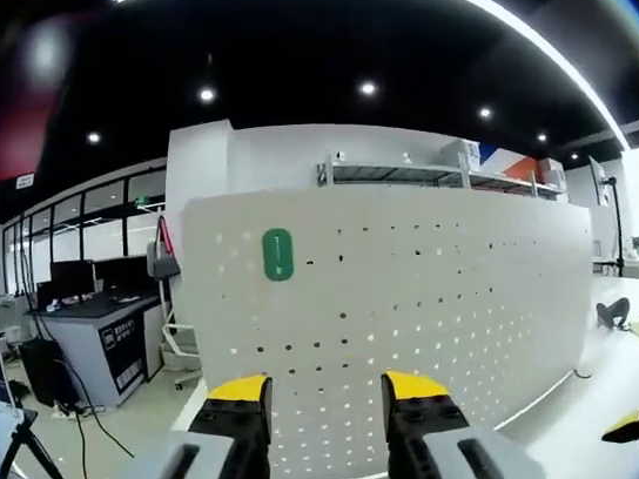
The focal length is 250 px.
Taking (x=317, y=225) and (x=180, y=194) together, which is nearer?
(x=317, y=225)

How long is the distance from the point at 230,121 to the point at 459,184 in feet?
9.560

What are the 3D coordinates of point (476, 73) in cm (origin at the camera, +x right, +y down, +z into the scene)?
(178.1, -198.1, 195.5)

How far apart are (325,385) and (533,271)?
12.25 inches

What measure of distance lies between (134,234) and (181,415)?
340.7cm

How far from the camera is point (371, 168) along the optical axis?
2251 mm

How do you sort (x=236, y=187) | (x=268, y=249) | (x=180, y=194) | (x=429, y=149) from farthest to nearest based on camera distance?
(x=429, y=149)
(x=236, y=187)
(x=180, y=194)
(x=268, y=249)

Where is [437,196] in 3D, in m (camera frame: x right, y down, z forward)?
(0.119, -0.045, 0.229)

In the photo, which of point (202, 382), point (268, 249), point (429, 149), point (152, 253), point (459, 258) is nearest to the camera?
point (268, 249)

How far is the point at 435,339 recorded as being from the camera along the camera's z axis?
22.4 centimetres

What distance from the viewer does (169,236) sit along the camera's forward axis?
85.93 inches

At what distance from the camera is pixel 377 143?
2816 millimetres

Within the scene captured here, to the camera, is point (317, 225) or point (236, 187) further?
point (236, 187)

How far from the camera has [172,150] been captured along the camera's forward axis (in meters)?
2.248

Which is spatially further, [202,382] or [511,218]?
[202,382]

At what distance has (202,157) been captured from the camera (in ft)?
7.487

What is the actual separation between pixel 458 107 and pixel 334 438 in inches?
142.46

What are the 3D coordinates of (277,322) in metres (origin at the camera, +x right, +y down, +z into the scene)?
(-0.037, 0.072, 0.208)

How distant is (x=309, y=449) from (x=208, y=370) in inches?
5.74

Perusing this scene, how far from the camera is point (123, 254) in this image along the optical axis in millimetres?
2749

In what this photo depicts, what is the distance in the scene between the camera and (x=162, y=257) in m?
2.036

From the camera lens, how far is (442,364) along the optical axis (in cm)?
22.5

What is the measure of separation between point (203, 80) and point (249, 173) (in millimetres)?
1217
